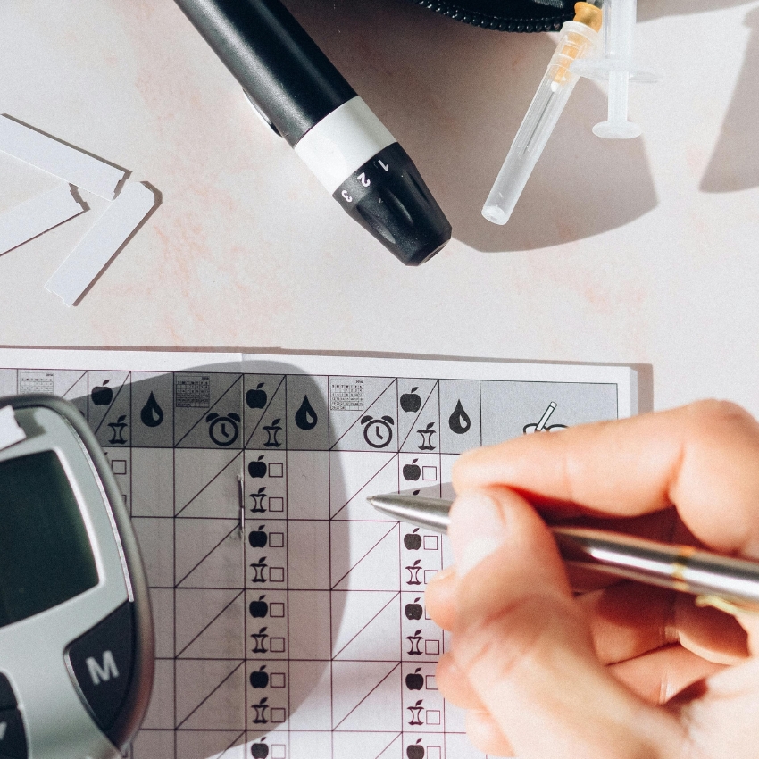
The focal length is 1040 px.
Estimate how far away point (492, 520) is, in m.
0.19
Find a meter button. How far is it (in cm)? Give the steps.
Location: (104, 665)
Edge pixels: (100, 728), (120, 606)
Size in the image = √((120 - 100)² + (728 - 606)²) = 124 px
True size ≈ 2.3 cm
Distance = focal length · true size / size in the image = 1040 · 2.3 / 124 = 19.3 cm
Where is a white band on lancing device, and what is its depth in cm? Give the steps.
Location: (343, 143)
Edge pixels: (311, 169), (375, 116)
Size in the image = √((375 - 311)² + (169 - 116)²) = 83 px
True size ≈ 1.7 cm
Distance = focal length · true size / size in the image = 1040 · 1.7 / 83 = 21.3 cm
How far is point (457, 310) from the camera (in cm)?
22.9
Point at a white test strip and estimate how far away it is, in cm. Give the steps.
Location: (102, 242)
Edge pixels: (58, 296), (147, 187)
Size in the image = √((147 - 58)² + (296 - 187)²) = 141 px
True size ≈ 3.0 cm
Distance = focal length · true size / size in the image = 1040 · 3.0 / 141 = 22.1 cm
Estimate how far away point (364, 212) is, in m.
0.21
